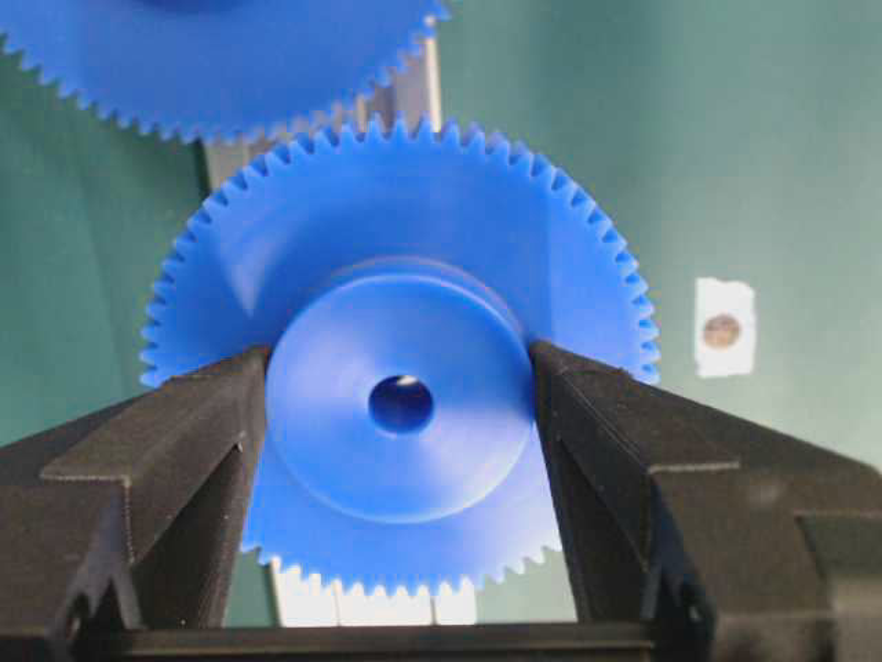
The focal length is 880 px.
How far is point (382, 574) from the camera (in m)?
0.178
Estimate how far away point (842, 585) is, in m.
0.074
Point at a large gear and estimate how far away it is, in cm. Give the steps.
Pixel: (400, 261)
Endpoints: (267, 438), (612, 227)
Apparent size = √((612 - 267)² + (438 - 227)²) = 404 px
True size ≈ 7.3 cm
Distance from the camera = focal length × true size / apparent size = 880 × 7.3 / 404 = 15.9 cm
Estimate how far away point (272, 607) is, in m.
0.312
